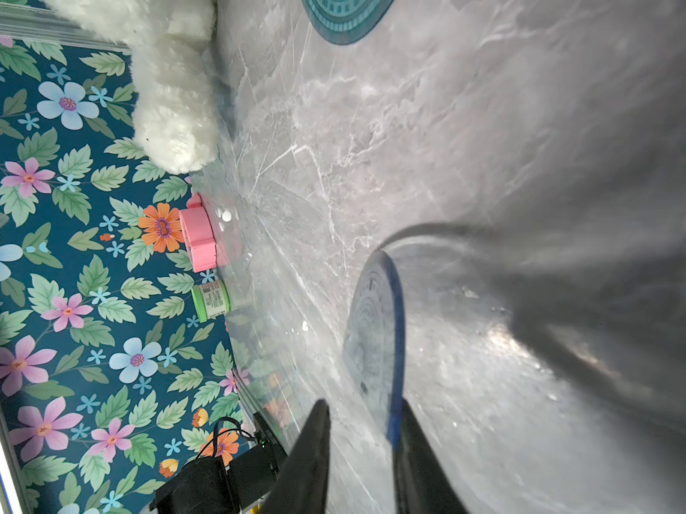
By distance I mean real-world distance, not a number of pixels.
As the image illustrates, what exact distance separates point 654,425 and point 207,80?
345mm

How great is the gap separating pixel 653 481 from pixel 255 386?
0.545 m

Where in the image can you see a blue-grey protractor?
[372, 320]

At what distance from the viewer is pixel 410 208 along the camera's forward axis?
122mm

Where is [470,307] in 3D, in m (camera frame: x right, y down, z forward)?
(0.049, 0.018, 0.108)

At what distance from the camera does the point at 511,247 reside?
3.55 inches

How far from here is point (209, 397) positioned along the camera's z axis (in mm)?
731

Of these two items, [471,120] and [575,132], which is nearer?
[575,132]

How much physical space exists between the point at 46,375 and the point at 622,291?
844 mm

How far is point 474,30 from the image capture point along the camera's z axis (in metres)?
0.084

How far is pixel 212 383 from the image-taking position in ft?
2.413

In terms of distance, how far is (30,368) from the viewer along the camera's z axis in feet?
1.872

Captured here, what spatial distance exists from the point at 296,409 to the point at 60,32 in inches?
31.48

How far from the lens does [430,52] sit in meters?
0.098

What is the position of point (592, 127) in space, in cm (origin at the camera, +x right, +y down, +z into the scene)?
(6.1, -2.9, 6.7)

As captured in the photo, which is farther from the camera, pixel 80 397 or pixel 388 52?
pixel 80 397

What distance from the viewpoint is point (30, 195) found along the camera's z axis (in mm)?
570

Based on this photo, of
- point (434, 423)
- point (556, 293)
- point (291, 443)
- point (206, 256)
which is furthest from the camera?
point (206, 256)
